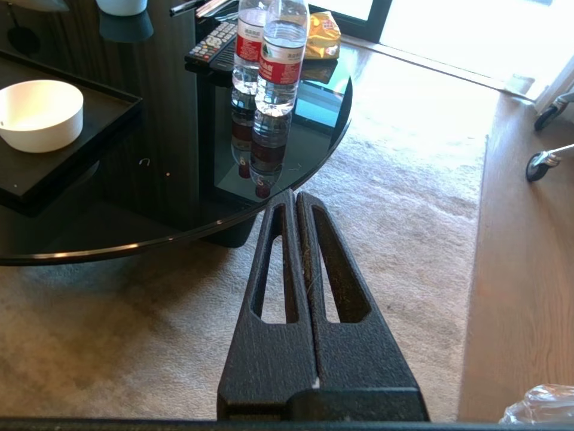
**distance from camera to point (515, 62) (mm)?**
1696 millimeters

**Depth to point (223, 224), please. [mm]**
477 millimeters

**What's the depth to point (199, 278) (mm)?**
899 millimeters

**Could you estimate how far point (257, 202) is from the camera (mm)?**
505 millimeters

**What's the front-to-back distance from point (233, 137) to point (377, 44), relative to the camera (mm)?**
1269 millimeters

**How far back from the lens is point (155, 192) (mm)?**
488 millimeters

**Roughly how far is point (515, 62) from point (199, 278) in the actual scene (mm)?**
1641 millimeters

